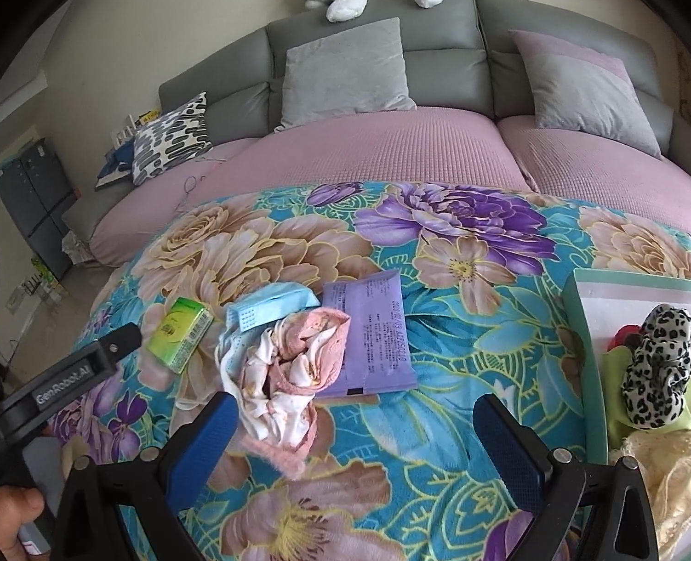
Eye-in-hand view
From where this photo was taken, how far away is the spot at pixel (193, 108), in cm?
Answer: Close to 93.6 centimetres.
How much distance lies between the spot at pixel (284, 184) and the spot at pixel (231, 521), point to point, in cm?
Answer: The distance is about 44.2 centimetres.
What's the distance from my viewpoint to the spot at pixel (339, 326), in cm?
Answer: Looks like 16.3 centimetres.
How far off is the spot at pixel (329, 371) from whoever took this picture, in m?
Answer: 0.152 metres or so.
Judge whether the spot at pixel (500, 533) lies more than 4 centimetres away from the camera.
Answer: yep
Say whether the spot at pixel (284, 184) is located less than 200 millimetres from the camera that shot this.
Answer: nope
